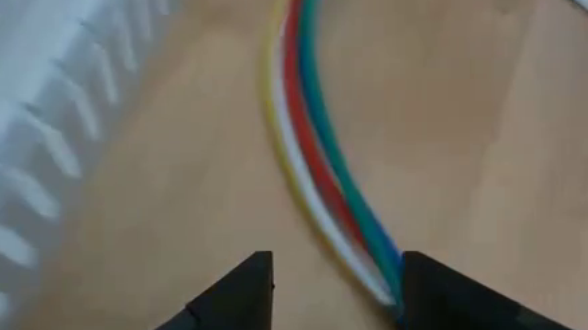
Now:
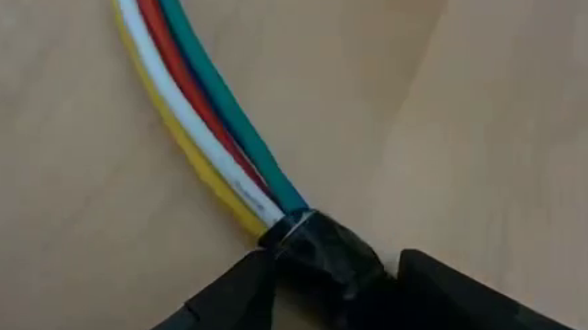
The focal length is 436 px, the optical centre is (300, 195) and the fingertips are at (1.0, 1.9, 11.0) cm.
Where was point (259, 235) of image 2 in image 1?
[384, 305]
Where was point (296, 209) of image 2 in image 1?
[395, 270]
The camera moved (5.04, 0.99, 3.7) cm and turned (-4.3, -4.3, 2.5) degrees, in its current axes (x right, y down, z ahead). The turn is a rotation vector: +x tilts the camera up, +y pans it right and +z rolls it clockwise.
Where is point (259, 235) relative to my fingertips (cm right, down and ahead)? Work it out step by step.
Match in image 1: (384, 305)
Lens distortion: small
With the camera's turn undone = (384, 305) rotated by (4.3, 4.3, -2.5) degrees = (421, 268)
Disparity in x = 421 - 259 = 162 px
Pixels from centre = 421 - 300 = 121 px
Depth = (focal length · move right - pixels from centre · move ahead) / disparity = (436 · 5.04 - 121 · 3.7) / 162 = (2197.44 - 447.7) / 162 = 1749.74 / 162 = 10.8 cm
Right of the camera = (x - centre x) · depth / focal length = (259 - 300) · 10.8 / 436 = -1.0 cm
Down from the camera = (y - centre y) · depth / focal length = (235 - 195) · 10.8 / 436 = 1.0 cm
Offset = (right, down, depth) - fingertips = (-1.0, 1.0, 10.8) - (1.0, 1.9, 11.0) = (-2.0, -0.9, -0.2) cm
Would closing now pinch that exact spot? maybe
